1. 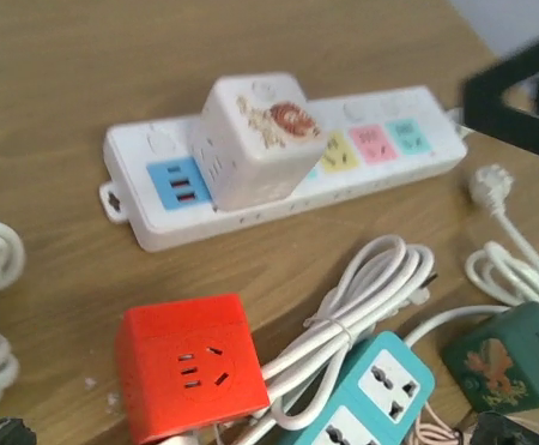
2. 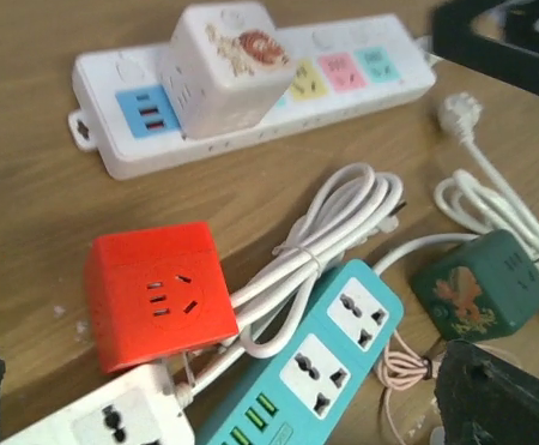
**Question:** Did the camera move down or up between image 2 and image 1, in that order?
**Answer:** up

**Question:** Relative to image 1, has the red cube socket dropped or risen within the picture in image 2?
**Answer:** risen

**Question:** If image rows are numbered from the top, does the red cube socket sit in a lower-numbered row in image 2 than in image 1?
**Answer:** yes

